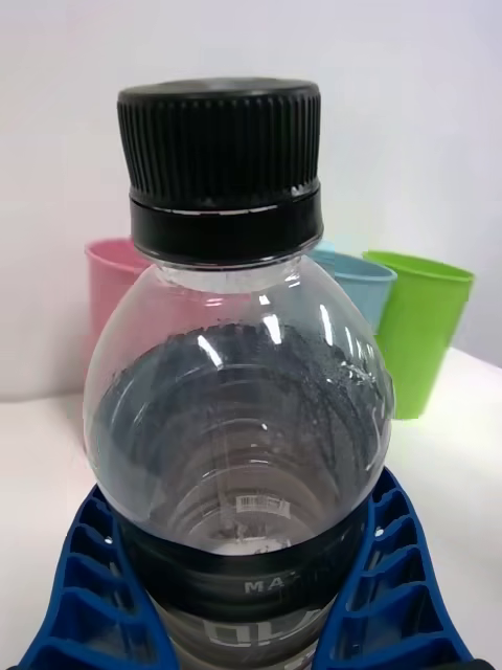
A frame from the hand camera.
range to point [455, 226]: 829 millimetres
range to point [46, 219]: 452 millimetres
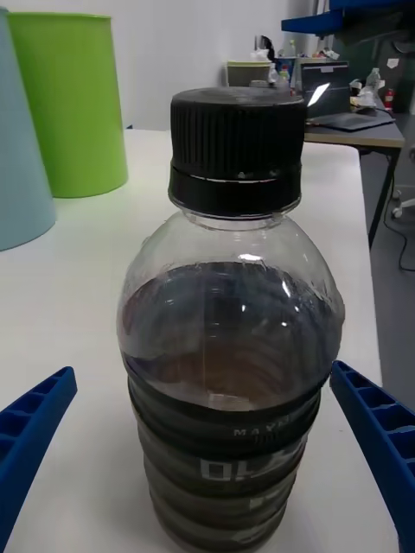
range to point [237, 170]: 69 millimetres
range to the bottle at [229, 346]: 82 millimetres
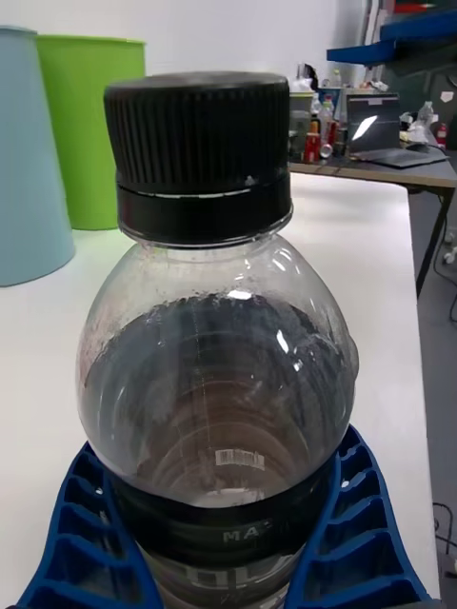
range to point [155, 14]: 771 millimetres
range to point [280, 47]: 1527 millimetres
